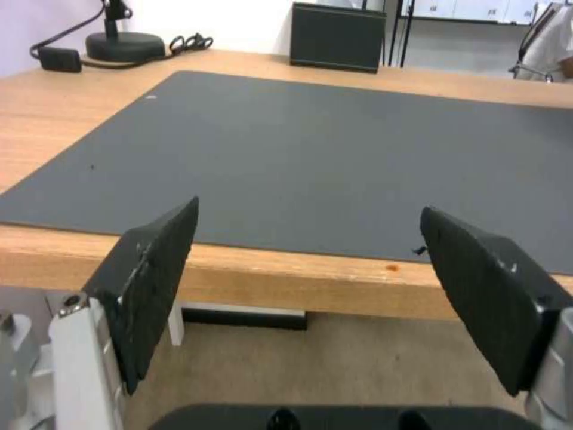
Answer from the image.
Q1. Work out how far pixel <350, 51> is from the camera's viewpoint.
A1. 65.4 cm

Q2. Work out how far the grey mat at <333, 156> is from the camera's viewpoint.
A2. 32.5 cm

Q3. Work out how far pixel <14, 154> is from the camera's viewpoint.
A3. 27.6 cm

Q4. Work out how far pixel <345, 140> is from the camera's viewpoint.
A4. 36.1 cm

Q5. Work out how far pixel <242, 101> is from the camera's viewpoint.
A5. 43.9 cm

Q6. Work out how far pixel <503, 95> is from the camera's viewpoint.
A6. 60.6 cm

